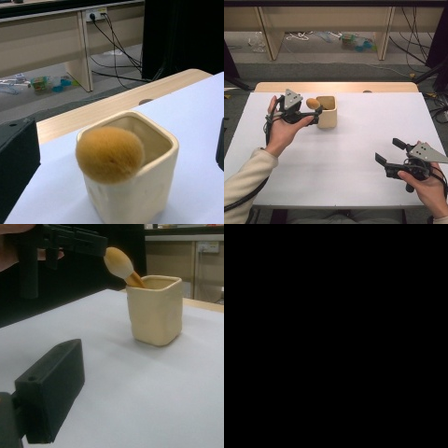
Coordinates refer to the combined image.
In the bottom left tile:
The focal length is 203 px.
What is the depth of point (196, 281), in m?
1.665
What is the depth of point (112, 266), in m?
0.315
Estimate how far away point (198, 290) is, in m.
1.709
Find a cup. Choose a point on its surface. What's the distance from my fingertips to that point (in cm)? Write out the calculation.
Where the fingertips would meet: pixel (159, 351), depth ≈ 11.2 cm
Cup: pixel (156, 310), depth ≈ 32.9 cm
Ahead = object depth - fingertip depth = 32.9 - 11.2 = 21.7 cm
Right of the fingertips ≈ 1.2 cm
Down from the fingertips ≈ -5.1 cm
Total distance = √(ahead² + right² + down²) = √(21.7² + 1.2² + (-5.1)²) = 22.3 cm
